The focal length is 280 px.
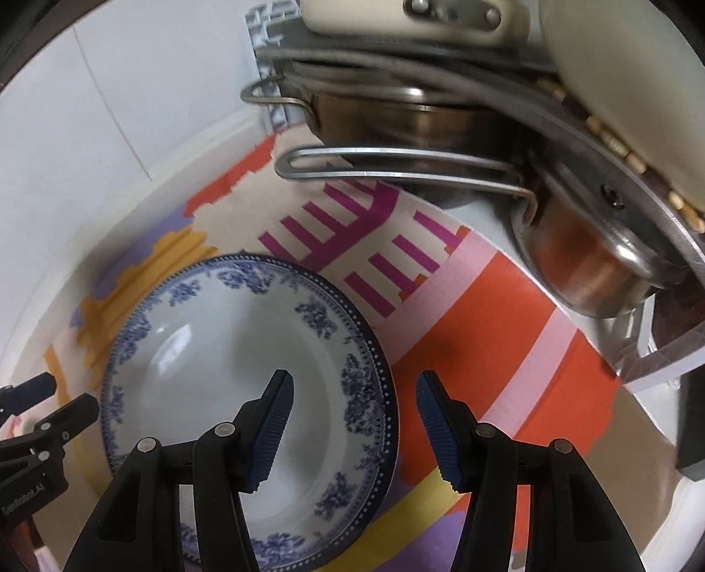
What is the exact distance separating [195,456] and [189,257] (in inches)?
7.38

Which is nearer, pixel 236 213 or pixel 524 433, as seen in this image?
pixel 524 433

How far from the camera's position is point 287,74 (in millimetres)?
162

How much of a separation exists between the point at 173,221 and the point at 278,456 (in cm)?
21.9

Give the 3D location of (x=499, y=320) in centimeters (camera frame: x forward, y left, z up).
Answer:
(16.2, -9.4, -2.1)

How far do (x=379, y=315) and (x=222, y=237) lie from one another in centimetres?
14.3

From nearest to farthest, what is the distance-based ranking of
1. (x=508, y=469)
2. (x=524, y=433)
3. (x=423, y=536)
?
(x=508, y=469) < (x=423, y=536) < (x=524, y=433)

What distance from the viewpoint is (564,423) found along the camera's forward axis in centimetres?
12.3

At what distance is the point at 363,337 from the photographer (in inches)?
5.90

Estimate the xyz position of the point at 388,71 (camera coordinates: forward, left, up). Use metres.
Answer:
(0.117, -0.019, 0.115)

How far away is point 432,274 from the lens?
0.183m

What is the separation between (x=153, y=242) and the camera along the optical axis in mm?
210

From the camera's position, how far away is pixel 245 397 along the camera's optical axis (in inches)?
5.79

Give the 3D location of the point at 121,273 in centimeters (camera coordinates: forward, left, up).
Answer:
(19.6, 21.4, 1.4)

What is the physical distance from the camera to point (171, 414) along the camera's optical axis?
141mm

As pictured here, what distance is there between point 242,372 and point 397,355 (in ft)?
0.305

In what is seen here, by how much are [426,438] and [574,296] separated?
139 mm

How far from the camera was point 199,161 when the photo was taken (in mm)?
222

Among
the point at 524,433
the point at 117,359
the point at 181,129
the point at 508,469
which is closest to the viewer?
the point at 508,469

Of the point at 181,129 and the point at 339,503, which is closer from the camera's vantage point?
the point at 339,503

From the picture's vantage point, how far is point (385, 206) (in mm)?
204

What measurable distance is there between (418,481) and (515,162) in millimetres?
199

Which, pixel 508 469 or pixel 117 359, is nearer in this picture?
pixel 508 469
